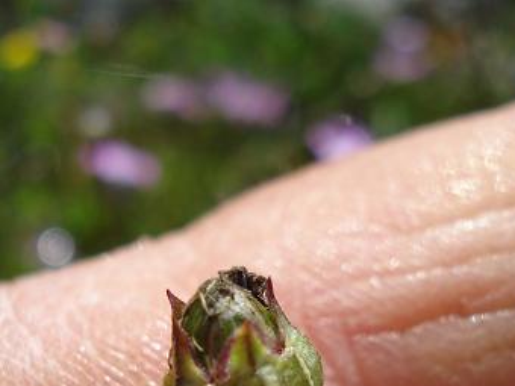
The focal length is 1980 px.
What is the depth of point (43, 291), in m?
0.45
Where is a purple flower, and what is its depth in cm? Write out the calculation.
Position in the image: (246, 99)
Opposite edges: (206, 88), (285, 109)
Apparent size = √((285 − 206)² + (109 − 88)²) = 82 px
Physical size ≈ 2.8 cm
Depth = focal length × physical size ÷ apparent size = 1980 × 2.8 ÷ 82 = 67.6 cm
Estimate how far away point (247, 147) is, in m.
0.66
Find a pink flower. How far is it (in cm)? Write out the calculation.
Position in the image: (120, 164)
Opposite edges: (79, 153), (161, 174)
Apparent size = √((161 − 79)² + (174 − 153)²) = 85 px
Physical size ≈ 2.7 cm
Depth = focal length × physical size ÷ apparent size = 1980 × 2.7 ÷ 85 = 62.9 cm
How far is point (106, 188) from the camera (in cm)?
64.1
